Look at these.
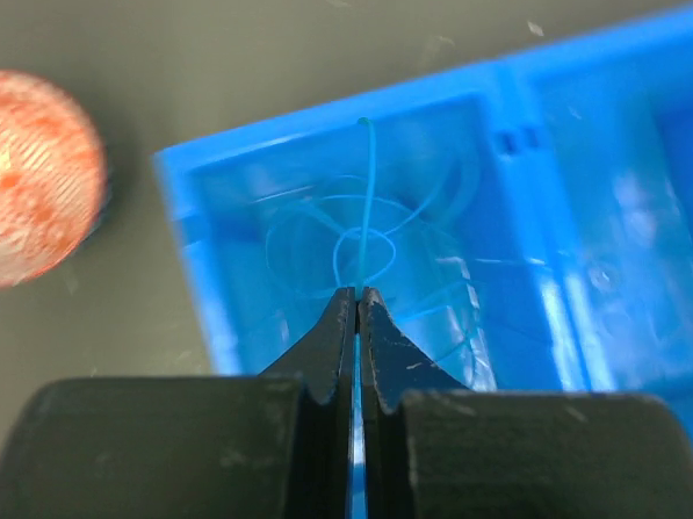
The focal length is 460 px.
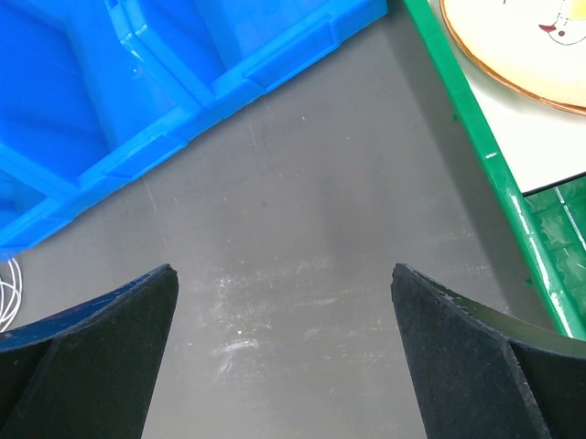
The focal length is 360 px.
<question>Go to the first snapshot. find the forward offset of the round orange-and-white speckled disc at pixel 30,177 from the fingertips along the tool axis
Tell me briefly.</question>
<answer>Close to 13.0 cm.</answer>
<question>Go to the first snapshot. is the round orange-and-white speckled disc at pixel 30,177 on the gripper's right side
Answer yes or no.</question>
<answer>no</answer>
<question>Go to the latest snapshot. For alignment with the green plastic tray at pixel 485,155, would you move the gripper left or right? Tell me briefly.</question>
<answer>Right, that's it.</answer>
